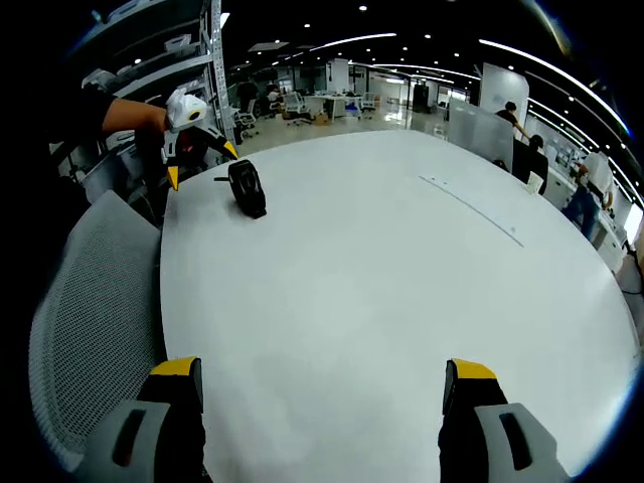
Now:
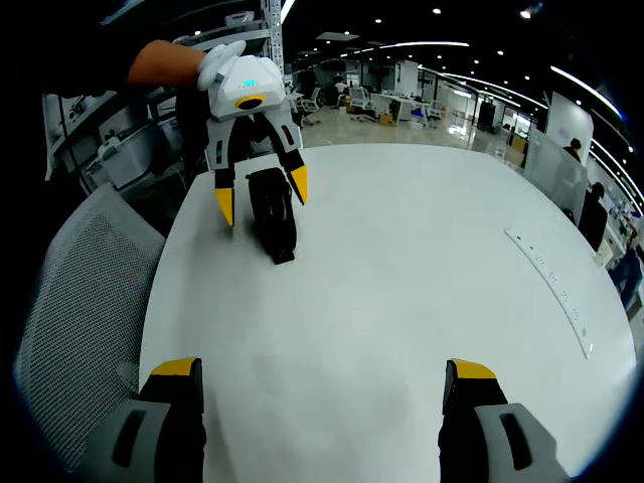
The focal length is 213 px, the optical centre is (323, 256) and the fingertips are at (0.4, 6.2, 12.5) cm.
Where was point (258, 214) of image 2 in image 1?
[238, 191]
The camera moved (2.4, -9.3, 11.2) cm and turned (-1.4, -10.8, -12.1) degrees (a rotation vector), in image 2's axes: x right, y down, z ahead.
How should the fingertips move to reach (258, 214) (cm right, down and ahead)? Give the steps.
Same point in image 1: (238, 191)
Lens distortion: too large to triangulate
Estimated depth ≈ 23.0 cm
Right of the camera ≈ -7.5 cm
Down from the camera ≈ -4.8 cm
Offset = (right, down, depth) − fingertips = (-7.5, -4.8, 23.0) − (0.4, 6.2, 12.5) = (-7.9, -11.0, 10.5) cm
Would closing now pinch that exact spot? no
